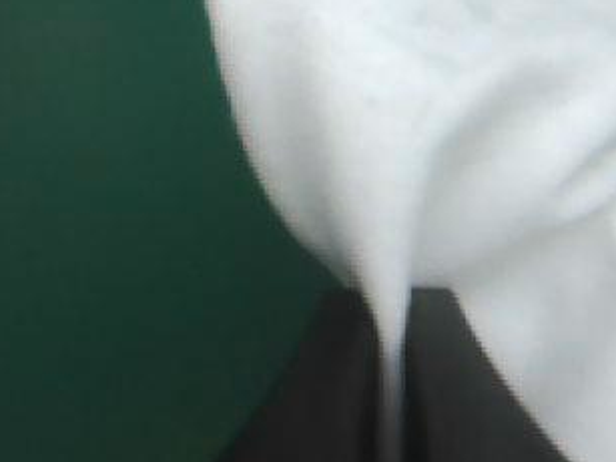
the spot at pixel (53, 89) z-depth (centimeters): 19.1
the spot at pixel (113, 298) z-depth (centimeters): 18.9
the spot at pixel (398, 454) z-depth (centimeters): 11.4
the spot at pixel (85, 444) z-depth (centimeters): 19.1
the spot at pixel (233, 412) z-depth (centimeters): 18.2
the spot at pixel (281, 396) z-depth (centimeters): 9.3
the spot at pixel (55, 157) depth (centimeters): 19.0
